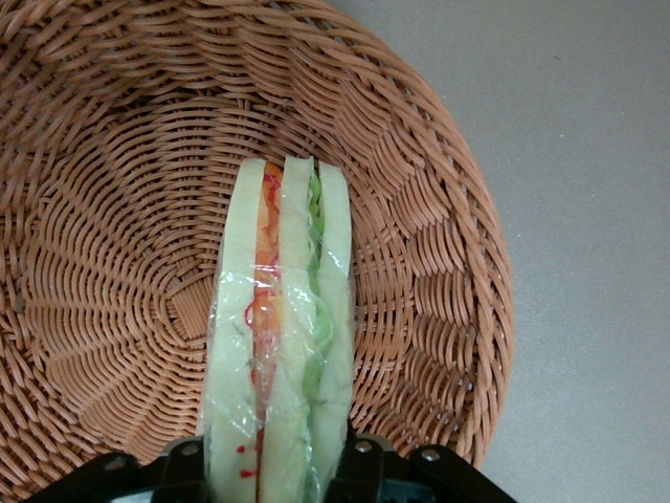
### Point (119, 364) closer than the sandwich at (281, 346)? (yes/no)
No

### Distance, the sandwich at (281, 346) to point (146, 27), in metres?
The sandwich at (281, 346) and point (146, 27) are 0.14 metres apart.

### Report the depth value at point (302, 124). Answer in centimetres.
The camera is separated from point (302, 124) by 20 centimetres.

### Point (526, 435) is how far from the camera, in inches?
Along the camera's viewing axis, point (526, 435) is 9 inches out.

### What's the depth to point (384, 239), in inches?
Relative to the camera, point (384, 239) sits at a depth of 8 inches.

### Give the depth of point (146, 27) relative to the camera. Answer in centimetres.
The camera sees point (146, 27) at a depth of 17 centimetres.

